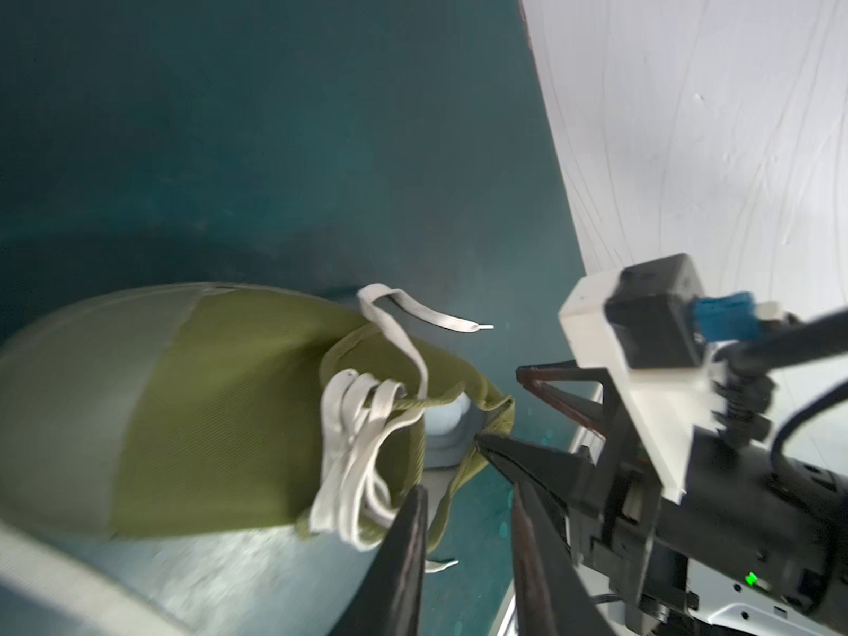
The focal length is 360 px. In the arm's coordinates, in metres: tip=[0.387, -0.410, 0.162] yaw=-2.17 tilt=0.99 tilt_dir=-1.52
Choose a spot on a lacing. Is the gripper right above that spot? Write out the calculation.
Lacing: pixel (362, 408)
Spot straight below the gripper: (326, 451)
Offset right in the image ≈ 0.011 m
Offset up in the image ≈ 0.015 m
Image right, in the arm's axes = (cos(yaw), sin(yaw)) = (cos(-2.17), sin(-2.17)) = (-0.564, -0.826)
Image up, in the arm's axes = (-sin(yaw), cos(yaw)) = (0.826, -0.564)
Move = offset right · image right + offset up · image up = 0.011 · (-0.564, -0.826) + 0.015 · (0.826, -0.564) = (0.006, -0.018) m
Target = tip + move = (0.387, -0.410) + (0.006, -0.018) = (0.393, -0.428) m
Distance to move = √(0.006² + (-0.018)²) = 0.019 m
Lined up (within 0.02 m)? 0.019 < 0.02, so yes
